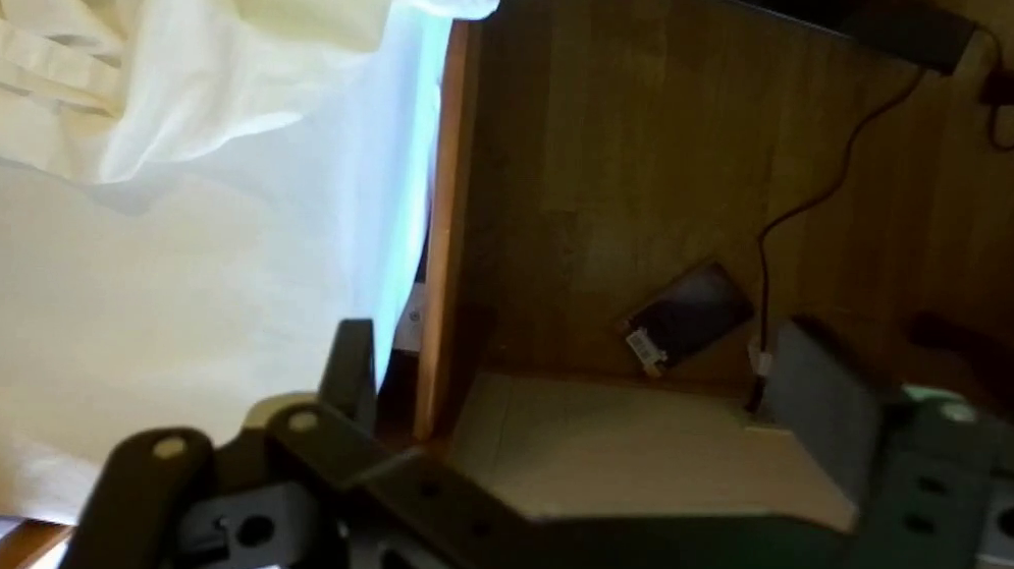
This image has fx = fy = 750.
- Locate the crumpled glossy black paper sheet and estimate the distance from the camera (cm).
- This photo doesn't show any crumpled glossy black paper sheet.
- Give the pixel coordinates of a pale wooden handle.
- I don't see any pale wooden handle in this image.
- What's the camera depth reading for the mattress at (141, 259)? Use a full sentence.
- The distance between the camera and the mattress at (141, 259) comes out to 43.7 centimetres.
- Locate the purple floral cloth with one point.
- I don't see any purple floral cloth in this image.
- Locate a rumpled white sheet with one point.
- (220, 75)
